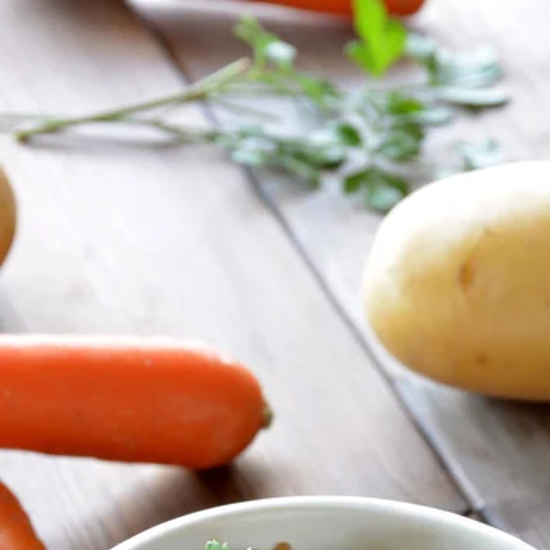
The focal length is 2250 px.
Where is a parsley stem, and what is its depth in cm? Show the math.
Pixel: (145, 105)
Edge pixels: (19, 139), (246, 71)
Span in pixels = sqrt((246 - 19)^2 + (139 - 71)^2) = 237 px
Actual span: about 8.4 cm
Depth = focal length * actual span / span in pixels = 2250 * 8.4 / 237 = 79.7 cm
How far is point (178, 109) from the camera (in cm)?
80.4
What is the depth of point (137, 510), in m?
0.587
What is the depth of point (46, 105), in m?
0.814
